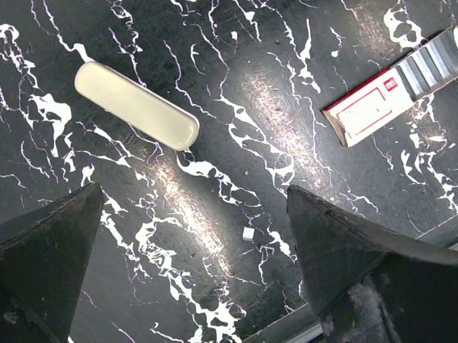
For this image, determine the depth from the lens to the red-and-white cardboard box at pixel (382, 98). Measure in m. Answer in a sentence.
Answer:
From the viewpoint of this photo, the red-and-white cardboard box at pixel (382, 98) is 0.276 m away.
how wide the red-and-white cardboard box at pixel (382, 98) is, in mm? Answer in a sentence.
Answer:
In reality, the red-and-white cardboard box at pixel (382, 98) is 40 mm wide.
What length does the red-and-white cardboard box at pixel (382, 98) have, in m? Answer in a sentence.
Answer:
The length of the red-and-white cardboard box at pixel (382, 98) is about 0.068 m.
